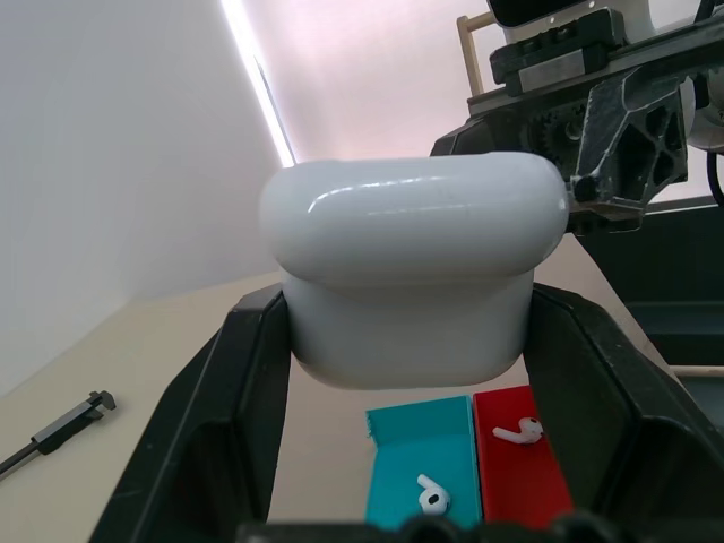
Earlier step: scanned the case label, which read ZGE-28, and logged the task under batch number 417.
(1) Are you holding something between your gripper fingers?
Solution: Yes, a glossy white object.
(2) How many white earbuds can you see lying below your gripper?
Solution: Two.
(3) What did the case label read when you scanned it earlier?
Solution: ZGE-28
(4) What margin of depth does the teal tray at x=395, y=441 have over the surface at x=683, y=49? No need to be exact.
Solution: 19 centimetres
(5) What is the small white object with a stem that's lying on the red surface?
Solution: It is a wireless earbud.
